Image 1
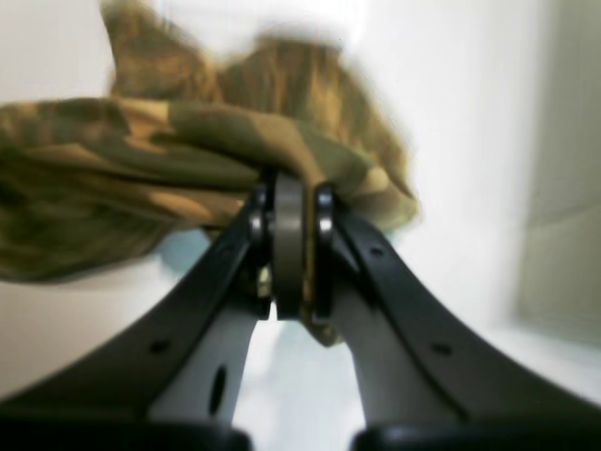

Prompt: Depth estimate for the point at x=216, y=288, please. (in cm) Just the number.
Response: 7.2

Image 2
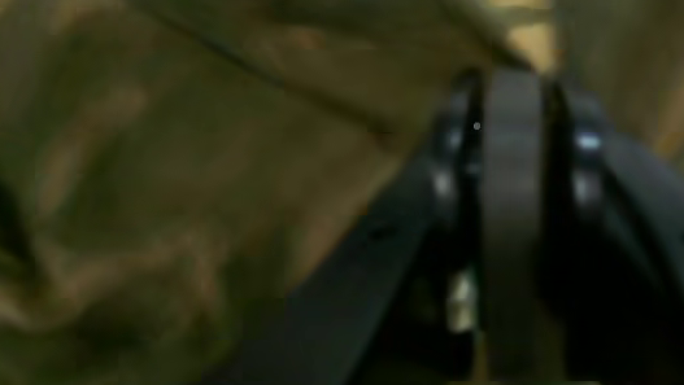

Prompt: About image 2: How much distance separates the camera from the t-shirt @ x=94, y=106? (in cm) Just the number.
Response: 19.1

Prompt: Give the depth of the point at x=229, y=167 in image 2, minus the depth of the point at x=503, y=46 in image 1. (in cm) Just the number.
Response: -19.4

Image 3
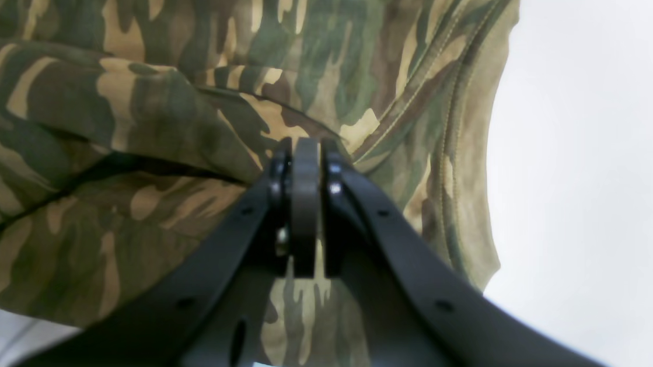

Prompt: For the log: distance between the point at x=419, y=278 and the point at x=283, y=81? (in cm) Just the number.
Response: 12.9

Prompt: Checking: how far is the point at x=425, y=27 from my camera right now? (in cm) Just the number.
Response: 16.6

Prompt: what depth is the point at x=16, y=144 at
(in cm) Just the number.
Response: 15.7

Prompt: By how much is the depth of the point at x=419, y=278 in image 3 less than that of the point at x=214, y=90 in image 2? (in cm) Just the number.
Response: 11.7

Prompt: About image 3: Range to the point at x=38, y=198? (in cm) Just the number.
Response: 15.8

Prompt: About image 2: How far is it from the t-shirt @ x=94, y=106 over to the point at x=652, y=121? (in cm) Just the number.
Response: 13.1

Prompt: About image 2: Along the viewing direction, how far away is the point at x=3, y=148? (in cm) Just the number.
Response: 20.3

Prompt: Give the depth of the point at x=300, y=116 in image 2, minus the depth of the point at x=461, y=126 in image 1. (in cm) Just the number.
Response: -18.7

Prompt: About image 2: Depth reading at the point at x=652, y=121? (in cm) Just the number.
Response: 14.3

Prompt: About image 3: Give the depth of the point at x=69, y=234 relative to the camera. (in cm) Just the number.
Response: 15.8

